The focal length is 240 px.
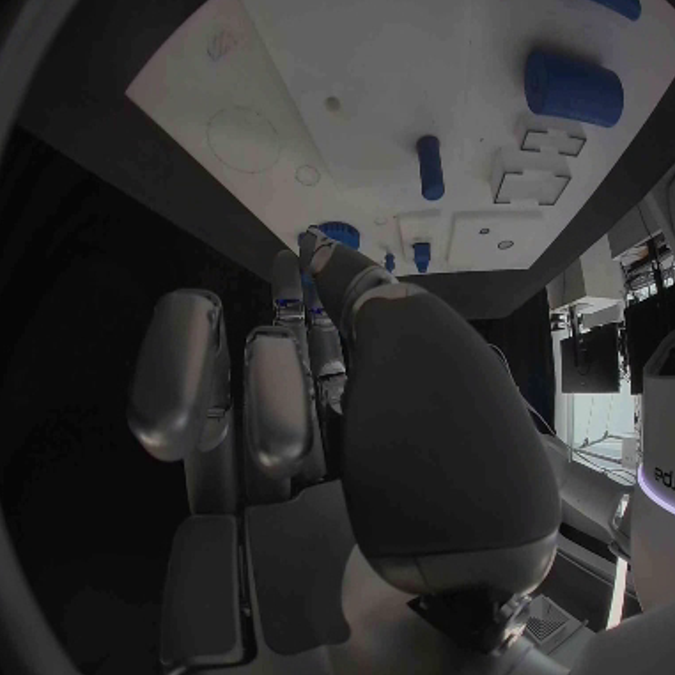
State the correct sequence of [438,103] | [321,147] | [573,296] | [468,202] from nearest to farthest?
[438,103], [321,147], [468,202], [573,296]

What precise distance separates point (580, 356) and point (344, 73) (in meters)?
2.042

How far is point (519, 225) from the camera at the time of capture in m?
0.216

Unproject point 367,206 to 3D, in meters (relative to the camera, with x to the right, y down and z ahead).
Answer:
(0.030, -0.111, 0.237)

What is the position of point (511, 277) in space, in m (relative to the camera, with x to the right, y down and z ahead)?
(0.329, -0.094, 0.373)

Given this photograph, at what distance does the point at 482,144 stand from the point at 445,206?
0.264 ft

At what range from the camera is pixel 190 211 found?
23.6 cm

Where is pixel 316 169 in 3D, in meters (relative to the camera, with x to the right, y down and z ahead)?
(-0.021, -0.118, 0.191)

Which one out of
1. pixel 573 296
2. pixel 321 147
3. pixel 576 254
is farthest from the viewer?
pixel 573 296

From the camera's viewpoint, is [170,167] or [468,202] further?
[468,202]

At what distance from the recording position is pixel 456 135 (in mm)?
131

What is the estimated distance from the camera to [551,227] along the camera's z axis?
212mm

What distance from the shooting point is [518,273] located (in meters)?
0.355

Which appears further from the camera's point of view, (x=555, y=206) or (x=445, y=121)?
(x=555, y=206)

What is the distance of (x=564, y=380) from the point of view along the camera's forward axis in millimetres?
1316

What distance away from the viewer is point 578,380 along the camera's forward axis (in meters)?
1.172

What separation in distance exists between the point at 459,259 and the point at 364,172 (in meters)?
0.211

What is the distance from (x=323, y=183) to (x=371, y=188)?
0.046m

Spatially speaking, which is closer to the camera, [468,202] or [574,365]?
[468,202]

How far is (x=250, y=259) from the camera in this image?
35.9 centimetres

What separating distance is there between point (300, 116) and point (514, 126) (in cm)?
15.8

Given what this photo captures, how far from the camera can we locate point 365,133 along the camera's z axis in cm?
14.1
